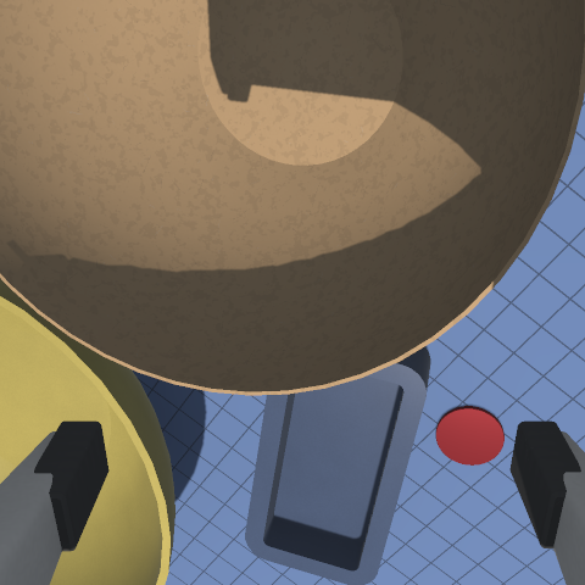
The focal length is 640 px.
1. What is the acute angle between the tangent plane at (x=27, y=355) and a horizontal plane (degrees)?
0°
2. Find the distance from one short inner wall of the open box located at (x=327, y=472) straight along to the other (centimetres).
8.7cm
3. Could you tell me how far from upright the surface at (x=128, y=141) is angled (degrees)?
41°
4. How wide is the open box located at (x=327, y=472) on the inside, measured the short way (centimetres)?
3.9cm
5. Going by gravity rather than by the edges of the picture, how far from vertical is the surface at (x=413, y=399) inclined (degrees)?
90°
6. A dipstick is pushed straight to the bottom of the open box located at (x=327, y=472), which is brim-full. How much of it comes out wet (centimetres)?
1.5cm
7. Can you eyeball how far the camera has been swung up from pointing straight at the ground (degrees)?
27°
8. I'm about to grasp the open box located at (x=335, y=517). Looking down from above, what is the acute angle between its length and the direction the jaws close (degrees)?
81°
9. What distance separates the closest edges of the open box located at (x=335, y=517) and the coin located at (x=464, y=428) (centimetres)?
0.8cm
